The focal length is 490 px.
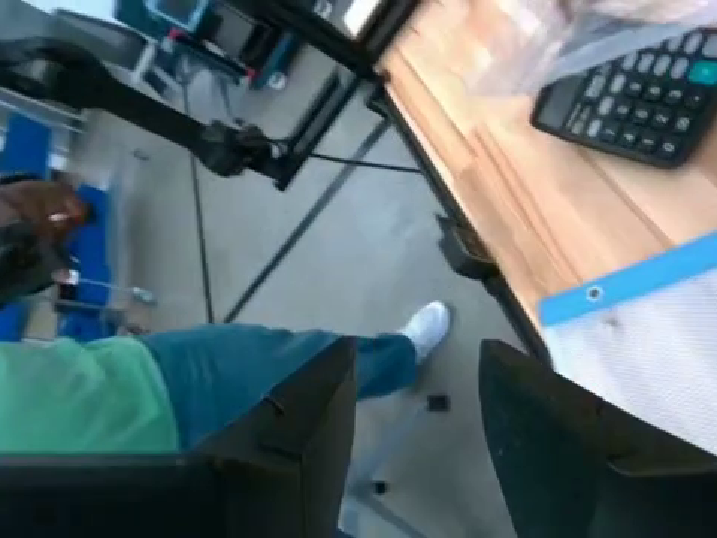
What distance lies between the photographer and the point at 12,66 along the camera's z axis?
20.20 inches

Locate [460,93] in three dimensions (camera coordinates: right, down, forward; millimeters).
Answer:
(133, -227, 625)

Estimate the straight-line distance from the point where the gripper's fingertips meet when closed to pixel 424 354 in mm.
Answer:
1383

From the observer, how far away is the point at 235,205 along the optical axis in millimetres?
2853

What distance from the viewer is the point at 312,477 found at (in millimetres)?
62

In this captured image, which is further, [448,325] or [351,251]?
[351,251]

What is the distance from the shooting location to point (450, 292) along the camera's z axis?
1.480 meters

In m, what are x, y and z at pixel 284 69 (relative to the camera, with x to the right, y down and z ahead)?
(-0.410, -1.107, 2.701)

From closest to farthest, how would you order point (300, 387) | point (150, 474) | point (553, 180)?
point (150, 474), point (300, 387), point (553, 180)

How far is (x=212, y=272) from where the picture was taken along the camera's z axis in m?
2.890

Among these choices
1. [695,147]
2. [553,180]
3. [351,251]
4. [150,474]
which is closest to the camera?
[150,474]

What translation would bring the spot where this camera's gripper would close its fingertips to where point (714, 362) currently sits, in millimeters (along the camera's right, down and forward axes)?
(254, 51, 244)

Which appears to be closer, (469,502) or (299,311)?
(469,502)

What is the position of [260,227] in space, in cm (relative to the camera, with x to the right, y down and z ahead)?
(-50.9, -21.3, 254.2)

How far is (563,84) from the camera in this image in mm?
483

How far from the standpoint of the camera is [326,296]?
1.967m

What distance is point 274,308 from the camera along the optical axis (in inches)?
88.81

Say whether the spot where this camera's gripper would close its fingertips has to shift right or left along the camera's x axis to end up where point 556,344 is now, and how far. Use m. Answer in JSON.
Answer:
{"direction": "right", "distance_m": 0.173}

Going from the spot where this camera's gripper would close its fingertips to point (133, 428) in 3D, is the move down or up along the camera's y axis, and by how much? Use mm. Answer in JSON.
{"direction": "down", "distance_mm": 179}

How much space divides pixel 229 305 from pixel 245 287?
0.562ft

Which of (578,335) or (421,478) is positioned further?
(421,478)

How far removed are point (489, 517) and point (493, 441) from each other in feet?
4.260

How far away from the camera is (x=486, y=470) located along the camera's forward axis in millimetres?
1245

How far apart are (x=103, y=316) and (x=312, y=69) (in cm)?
228.2

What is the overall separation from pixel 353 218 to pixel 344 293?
304 millimetres

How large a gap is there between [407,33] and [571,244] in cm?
46.0

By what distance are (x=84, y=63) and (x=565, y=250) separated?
21.39 inches
